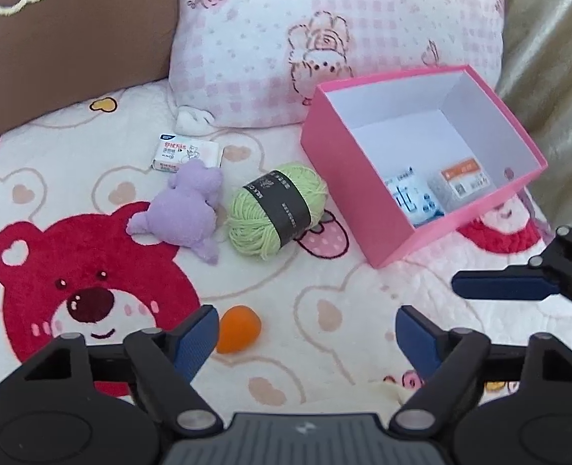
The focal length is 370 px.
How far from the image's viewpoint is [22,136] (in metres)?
0.410

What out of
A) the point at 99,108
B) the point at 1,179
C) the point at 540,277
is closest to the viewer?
the point at 540,277

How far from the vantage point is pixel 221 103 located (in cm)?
44.9

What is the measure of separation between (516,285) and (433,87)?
44.5cm

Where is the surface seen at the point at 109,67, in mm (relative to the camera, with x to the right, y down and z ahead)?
(-241, -220, 428)

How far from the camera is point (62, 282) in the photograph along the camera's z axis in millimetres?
353

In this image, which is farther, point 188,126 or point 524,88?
point 524,88

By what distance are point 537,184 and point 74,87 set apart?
94.1 centimetres

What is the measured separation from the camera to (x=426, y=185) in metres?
0.469

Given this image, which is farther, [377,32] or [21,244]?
[377,32]

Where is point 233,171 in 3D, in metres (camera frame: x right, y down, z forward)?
(-0.065, -0.076, 0.459)

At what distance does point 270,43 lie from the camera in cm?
43.6

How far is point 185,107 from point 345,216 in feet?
0.833

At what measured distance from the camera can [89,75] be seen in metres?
0.419

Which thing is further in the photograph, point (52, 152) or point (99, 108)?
point (99, 108)

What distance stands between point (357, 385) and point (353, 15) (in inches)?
18.78

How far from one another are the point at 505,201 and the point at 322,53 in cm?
35.1

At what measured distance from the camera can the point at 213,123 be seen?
466 mm

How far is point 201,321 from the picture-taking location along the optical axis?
0.127 meters

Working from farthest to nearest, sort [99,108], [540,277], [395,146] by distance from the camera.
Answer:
[395,146]
[99,108]
[540,277]

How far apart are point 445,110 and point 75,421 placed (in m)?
0.651

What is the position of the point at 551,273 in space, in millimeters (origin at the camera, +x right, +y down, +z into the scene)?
(132, 21, 151)

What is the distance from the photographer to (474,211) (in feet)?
1.366
